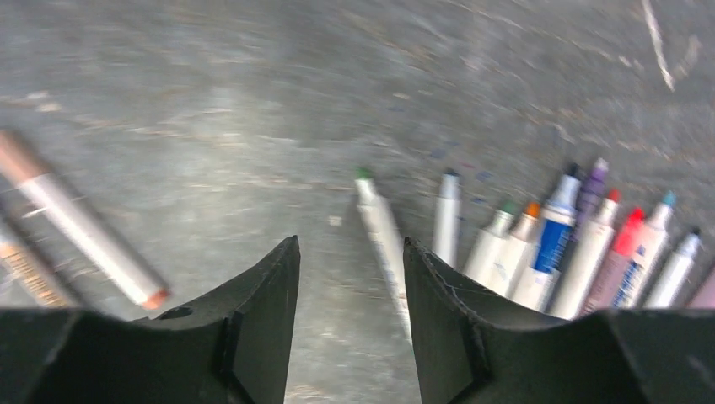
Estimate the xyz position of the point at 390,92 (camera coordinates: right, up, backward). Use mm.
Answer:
(18, 57, -187)

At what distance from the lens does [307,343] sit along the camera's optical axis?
0.214 m

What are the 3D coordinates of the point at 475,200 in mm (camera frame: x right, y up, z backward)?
(65, 1, -197)

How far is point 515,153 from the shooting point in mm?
192

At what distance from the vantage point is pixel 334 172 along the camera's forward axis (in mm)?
195

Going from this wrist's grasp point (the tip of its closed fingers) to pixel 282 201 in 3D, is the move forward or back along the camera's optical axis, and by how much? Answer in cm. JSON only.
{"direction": "forward", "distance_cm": 4.9}

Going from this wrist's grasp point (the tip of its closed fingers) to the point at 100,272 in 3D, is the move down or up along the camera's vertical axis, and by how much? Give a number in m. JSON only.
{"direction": "down", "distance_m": 0.023}

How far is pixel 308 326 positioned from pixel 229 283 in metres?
0.126

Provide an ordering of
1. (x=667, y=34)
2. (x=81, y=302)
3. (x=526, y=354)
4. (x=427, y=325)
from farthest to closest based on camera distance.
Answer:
1. (x=81, y=302)
2. (x=667, y=34)
3. (x=427, y=325)
4. (x=526, y=354)

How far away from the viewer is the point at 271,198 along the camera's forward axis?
198mm

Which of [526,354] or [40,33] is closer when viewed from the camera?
[526,354]

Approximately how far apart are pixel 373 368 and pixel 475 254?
0.092m

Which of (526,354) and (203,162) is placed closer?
(526,354)

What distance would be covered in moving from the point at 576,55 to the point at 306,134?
0.143m

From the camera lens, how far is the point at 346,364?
0.710ft

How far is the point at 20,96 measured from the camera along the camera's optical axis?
0.189 m

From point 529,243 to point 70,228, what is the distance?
251mm

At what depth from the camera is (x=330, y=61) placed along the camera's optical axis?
0.185 m

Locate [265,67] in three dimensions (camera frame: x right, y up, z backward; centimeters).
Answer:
(-4.6, 6.9, -18.5)

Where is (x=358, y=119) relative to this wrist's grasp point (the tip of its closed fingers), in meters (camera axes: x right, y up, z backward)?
(0.003, 0.060, -0.040)

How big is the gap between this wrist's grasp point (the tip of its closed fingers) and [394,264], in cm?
5.2

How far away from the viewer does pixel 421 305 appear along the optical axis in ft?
0.351

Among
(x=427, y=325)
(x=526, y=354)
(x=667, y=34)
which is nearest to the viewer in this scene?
(x=526, y=354)

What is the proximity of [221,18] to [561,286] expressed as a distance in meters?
0.230

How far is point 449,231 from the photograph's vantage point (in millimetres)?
198

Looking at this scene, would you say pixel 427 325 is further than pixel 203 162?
No

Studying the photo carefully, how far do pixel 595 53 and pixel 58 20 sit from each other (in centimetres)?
27.1
